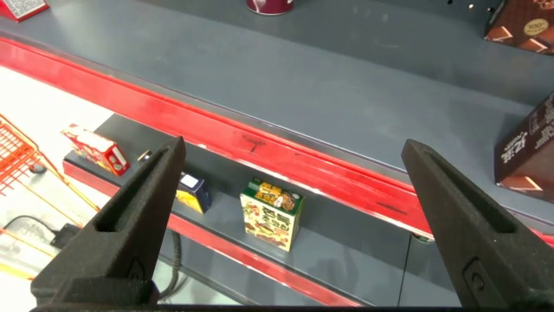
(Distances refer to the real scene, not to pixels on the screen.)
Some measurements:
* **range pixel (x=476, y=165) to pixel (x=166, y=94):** 12.3 in
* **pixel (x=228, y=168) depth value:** 28.0 in
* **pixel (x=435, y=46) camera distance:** 14.4 in
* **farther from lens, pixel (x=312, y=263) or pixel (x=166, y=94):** pixel (x=312, y=263)
